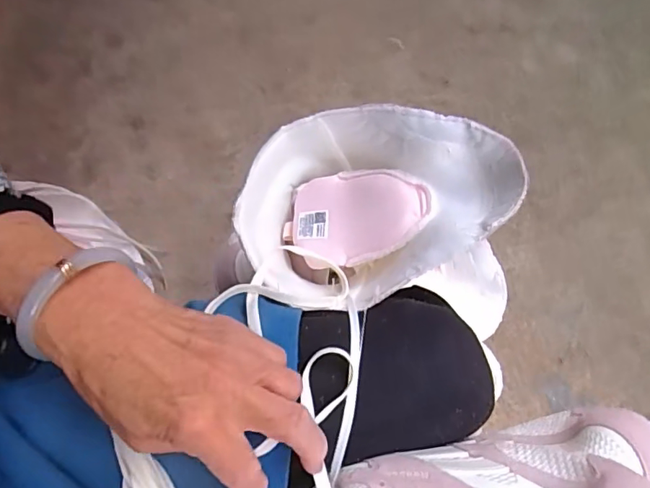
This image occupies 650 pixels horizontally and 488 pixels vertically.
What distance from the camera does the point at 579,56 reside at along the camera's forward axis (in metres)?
1.087

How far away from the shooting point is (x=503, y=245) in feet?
2.824

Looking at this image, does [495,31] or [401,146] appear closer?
[401,146]

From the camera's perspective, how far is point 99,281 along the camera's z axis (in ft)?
0.882

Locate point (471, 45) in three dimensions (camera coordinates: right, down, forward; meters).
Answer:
(0.310, -0.418, 1.062)

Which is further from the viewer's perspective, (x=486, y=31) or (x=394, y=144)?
(x=486, y=31)

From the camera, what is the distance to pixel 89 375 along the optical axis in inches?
10.07

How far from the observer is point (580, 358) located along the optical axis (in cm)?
72.4

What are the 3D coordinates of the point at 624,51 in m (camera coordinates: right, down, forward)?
(0.659, -0.423, 1.088)

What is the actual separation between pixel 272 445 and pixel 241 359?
0.192 feet

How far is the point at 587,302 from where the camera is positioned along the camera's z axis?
78.7cm

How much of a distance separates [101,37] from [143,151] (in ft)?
1.171

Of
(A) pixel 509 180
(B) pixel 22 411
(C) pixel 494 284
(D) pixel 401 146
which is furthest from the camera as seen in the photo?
(C) pixel 494 284

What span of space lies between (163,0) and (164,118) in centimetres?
34.6

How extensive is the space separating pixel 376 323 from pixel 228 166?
634 millimetres

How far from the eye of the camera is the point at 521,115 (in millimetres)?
982

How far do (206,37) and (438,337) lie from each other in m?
1.013

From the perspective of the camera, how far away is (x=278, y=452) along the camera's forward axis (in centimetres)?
30.0

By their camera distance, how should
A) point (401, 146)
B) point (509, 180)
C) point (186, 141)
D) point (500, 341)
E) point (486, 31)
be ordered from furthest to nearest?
point (486, 31)
point (186, 141)
point (500, 341)
point (401, 146)
point (509, 180)

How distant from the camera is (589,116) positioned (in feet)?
3.308

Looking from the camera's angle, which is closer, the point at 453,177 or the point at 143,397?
the point at 143,397

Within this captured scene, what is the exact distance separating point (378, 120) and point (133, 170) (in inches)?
25.37

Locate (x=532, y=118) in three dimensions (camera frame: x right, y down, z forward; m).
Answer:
(0.410, -0.247, 0.985)
